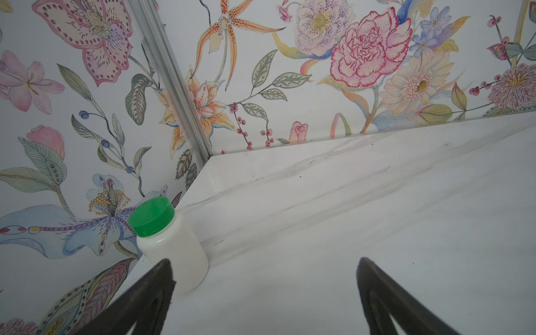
hand lined up w/ the green cap to within 5 cm? -> No.
Measured only along the gripper's pointing direction, how far away from the fingertips is the green cap? Reply in plain English. -> The remaining forward travel before the fingers are even with the green cap is 8.2 cm.
